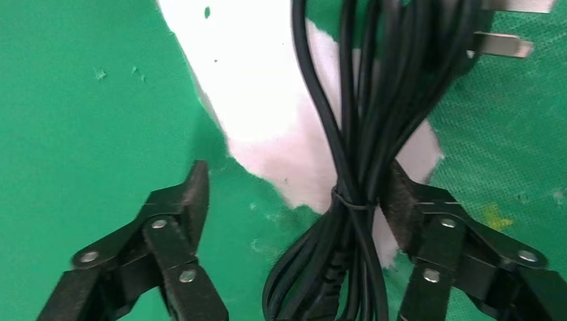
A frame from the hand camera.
### how far is the spot at (70,255) from the spot at (477,78) in real life
[mm]
269 millimetres.

### Which is nearer in depth, the spot at (11,58) or the spot at (193,29)?
The spot at (193,29).

### ok so the spot at (70,255) and the spot at (149,51), which one is further away from the camera in this shot
The spot at (70,255).

